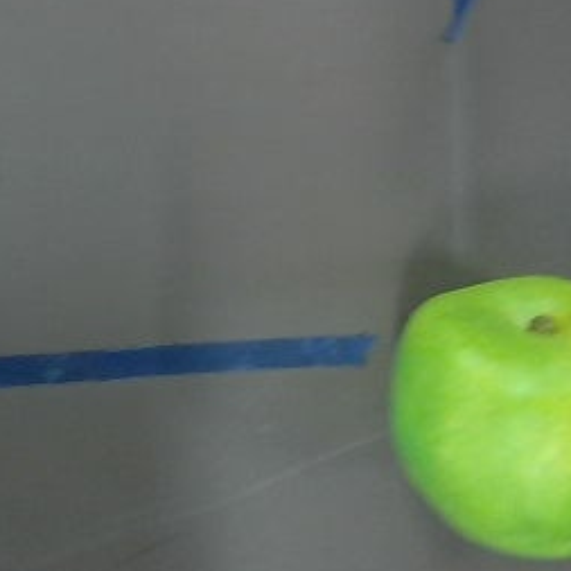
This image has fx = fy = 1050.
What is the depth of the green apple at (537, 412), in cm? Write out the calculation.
True span ≈ 7.9 cm
Edges: (537, 276), (537, 556)
Apparent span = 556 - 276 = 280 px
Distance = focal length × true span / apparent span = 1050 × 7.9 / 280 = 29.6 cm
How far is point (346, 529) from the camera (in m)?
0.347
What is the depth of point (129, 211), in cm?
32.9
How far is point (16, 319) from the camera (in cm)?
32.8
